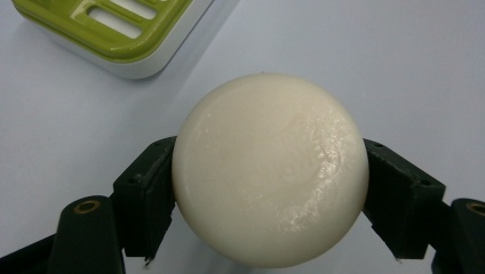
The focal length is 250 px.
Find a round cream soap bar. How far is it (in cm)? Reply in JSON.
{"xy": [270, 167], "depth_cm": 7.3}
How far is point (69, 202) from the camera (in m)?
0.14
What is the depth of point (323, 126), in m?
0.08
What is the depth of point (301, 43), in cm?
18.2
